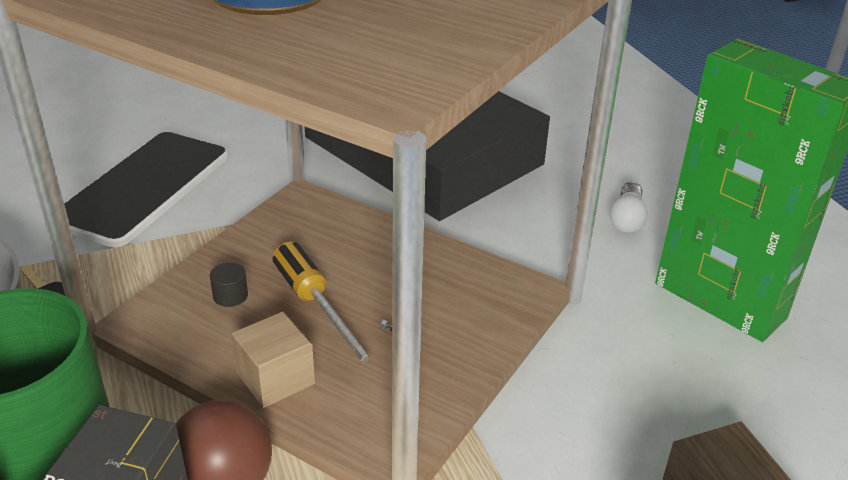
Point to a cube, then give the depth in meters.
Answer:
(273, 359), 0.524 meters

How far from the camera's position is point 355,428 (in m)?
0.530

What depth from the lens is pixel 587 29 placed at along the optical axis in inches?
40.14

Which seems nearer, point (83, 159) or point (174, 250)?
point (174, 250)

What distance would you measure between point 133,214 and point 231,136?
14.4cm

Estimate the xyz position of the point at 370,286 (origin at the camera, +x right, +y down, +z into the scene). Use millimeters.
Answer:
(-37, 32, 633)

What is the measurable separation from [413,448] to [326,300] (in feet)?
0.552

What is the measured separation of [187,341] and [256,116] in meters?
0.318

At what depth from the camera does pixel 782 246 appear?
1.879 ft

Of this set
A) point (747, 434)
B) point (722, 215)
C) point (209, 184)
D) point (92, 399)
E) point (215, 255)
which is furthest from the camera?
point (209, 184)

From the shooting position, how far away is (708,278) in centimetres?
62.6

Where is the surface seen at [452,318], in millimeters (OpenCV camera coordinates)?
(19, 53, 608)

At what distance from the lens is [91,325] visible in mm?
584

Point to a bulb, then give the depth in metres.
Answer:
[629, 209], 0.695 metres

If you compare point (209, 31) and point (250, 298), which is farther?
point (250, 298)

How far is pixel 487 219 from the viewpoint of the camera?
2.375 ft

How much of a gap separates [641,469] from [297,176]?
0.358 metres

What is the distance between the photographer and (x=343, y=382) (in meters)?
0.559

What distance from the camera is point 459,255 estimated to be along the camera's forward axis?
663 millimetres
